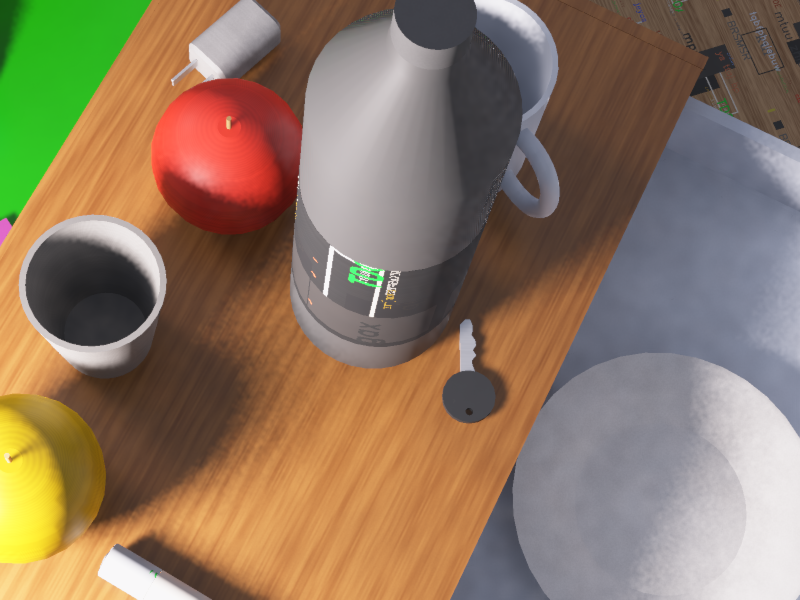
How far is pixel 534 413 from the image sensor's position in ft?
2.888

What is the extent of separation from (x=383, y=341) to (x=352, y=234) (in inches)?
5.38

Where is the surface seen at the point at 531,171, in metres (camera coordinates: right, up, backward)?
(0.073, 0.071, -0.924)

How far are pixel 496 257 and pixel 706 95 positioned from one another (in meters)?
1.627

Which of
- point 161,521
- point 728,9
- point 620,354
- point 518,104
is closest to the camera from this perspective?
point 518,104

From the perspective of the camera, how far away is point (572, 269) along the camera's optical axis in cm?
90.8

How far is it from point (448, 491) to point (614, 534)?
127 millimetres

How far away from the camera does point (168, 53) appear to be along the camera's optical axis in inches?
36.49

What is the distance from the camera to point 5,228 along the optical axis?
1306mm

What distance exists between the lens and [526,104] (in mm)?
909

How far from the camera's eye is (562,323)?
0.898 metres

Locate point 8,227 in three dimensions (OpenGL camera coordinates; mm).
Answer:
(-305, 57, -1306)

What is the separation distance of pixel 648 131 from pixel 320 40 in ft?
0.626

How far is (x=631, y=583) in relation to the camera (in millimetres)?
932

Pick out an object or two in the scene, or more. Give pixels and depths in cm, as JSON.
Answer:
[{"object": "battery", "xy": [143, 577], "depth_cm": 81.7}, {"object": "cup", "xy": [95, 293], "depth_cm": 87.5}]

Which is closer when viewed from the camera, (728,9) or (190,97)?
(190,97)

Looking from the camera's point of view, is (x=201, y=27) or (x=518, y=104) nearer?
(x=518, y=104)

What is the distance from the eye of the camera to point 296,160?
85.3cm
